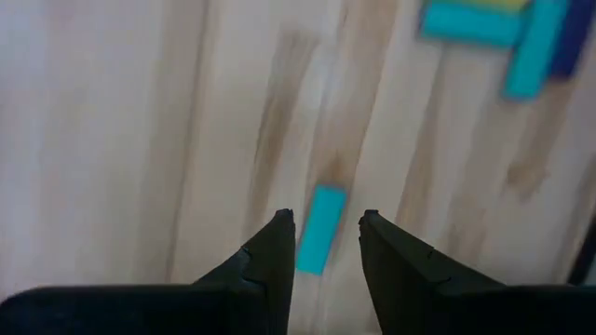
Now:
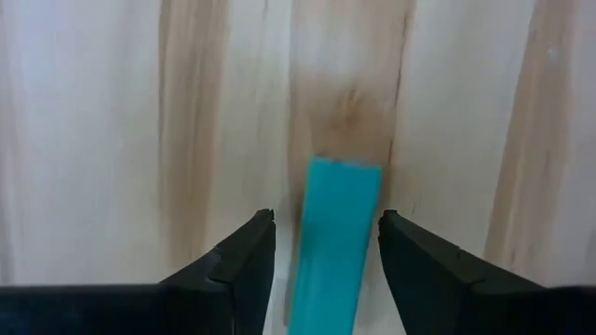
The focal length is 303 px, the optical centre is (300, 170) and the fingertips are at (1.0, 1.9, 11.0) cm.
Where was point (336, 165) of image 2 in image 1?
[326, 190]
